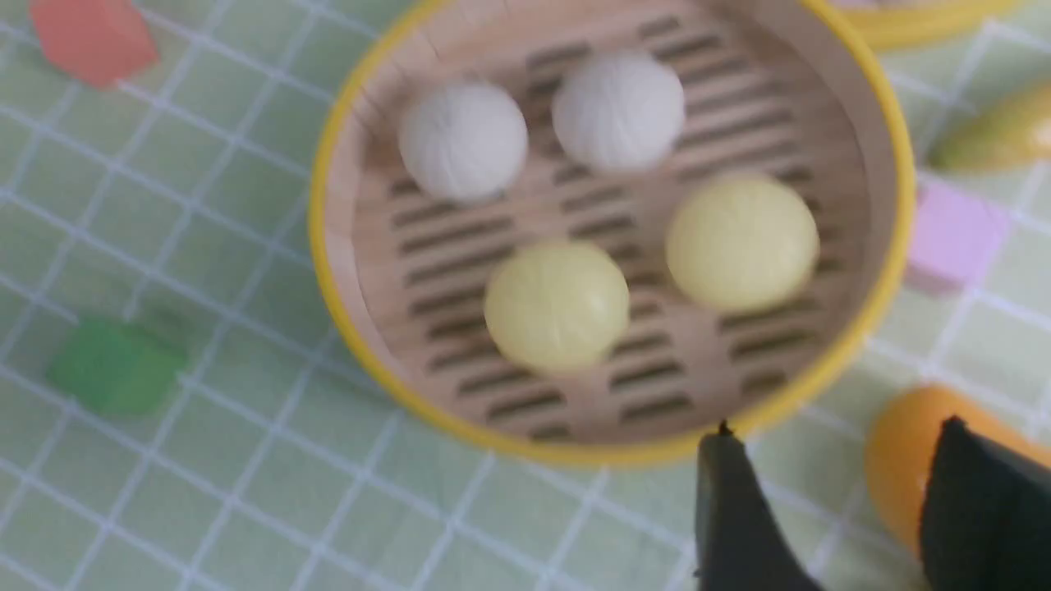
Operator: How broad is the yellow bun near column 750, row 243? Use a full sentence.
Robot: To grasp the yellow bun near column 750, row 243, the gripper must open about 5.7 centimetres.
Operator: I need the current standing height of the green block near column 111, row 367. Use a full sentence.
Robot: In this pose, the height of the green block near column 111, row 367 is 3.6 centimetres.
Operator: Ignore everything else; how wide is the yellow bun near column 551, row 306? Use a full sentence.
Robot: The width of the yellow bun near column 551, row 306 is 5.8 centimetres.
